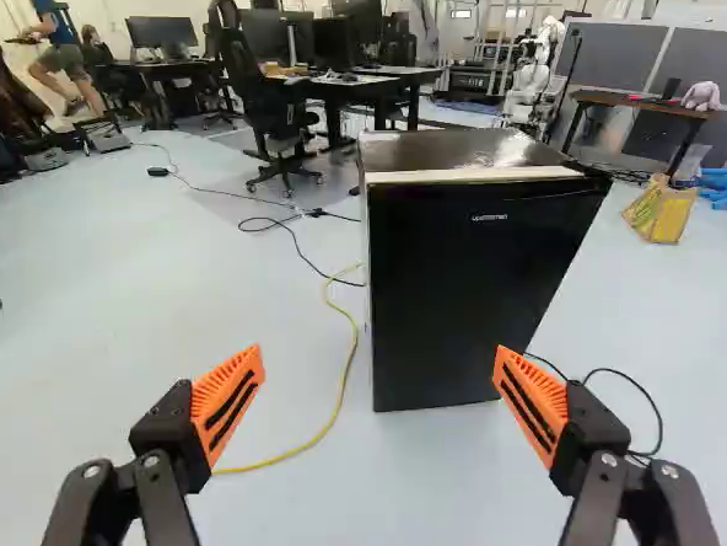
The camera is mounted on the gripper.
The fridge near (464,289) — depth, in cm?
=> 67.4cm
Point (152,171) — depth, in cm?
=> 300.9cm
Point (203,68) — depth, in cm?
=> 428.8cm
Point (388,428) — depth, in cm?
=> 93.4cm
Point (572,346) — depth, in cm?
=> 120.1cm
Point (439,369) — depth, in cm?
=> 86.0cm
